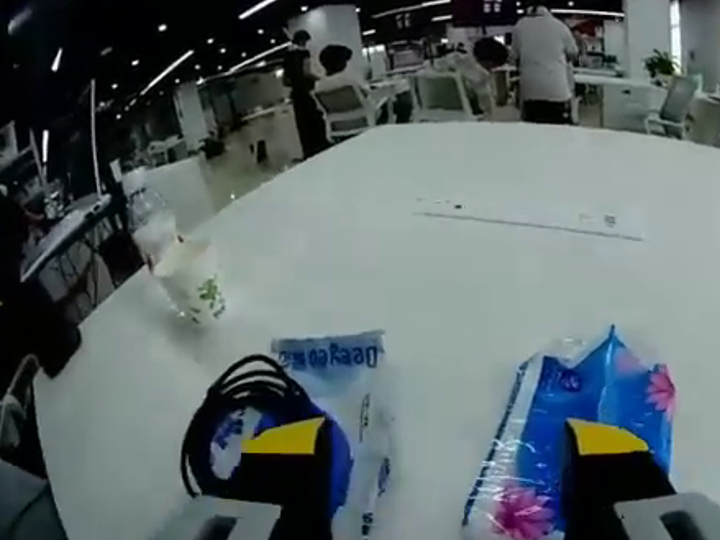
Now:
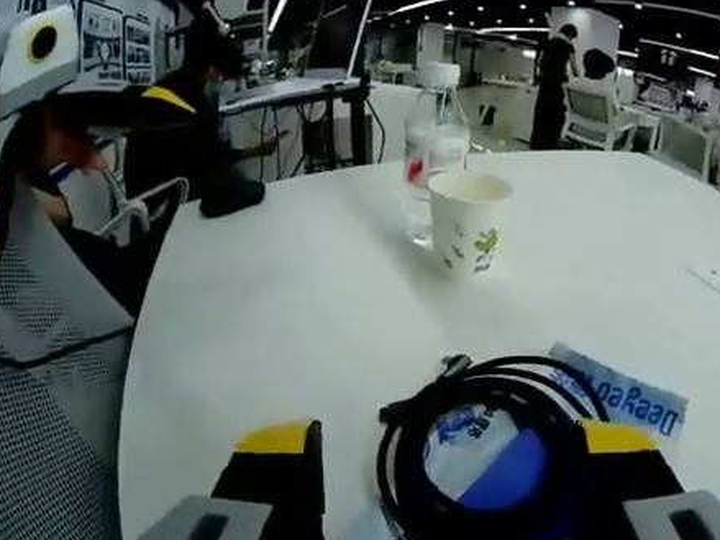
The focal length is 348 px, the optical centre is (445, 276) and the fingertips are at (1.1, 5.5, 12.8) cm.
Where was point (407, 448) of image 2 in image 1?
[196, 464]
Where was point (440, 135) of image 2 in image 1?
[152, 227]
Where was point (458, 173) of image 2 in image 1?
[173, 250]
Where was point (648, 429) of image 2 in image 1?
[358, 369]
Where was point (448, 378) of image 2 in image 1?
[205, 405]
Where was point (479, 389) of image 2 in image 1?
[228, 401]
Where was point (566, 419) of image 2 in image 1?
[285, 391]
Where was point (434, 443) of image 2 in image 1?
[217, 451]
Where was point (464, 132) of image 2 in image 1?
[169, 213]
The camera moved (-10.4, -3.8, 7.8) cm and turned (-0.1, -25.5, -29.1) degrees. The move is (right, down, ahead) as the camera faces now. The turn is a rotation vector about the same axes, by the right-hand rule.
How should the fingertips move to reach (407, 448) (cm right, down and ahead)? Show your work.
Same point in image 1: (196, 464)
Lens distortion: too large to triangulate
Depth by eye ≈ 15.6 cm
Right of the camera ≈ -1.9 cm
Down from the camera ≈ 8.5 cm
Offset = (right, down, depth) - fingertips = (-1.9, 8.5, 15.6) - (1.1, 5.5, 12.8) = (-3.0, 3.0, 2.8) cm
If I closed now, would that point be between the fingertips? no
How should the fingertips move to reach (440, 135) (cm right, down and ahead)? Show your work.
Same point in image 1: (152, 227)
Lens distortion: too large to triangulate
Depth by eye ≈ 28.6 cm
Right of the camera ≈ -0.4 cm
Down from the camera ≈ -12.3 cm
Offset = (right, down, depth) - fingertips = (-0.4, -12.3, 28.6) - (1.1, 5.5, 12.8) = (-1.5, -17.8, 15.8) cm
If I closed now, would that point be between the fingertips? no
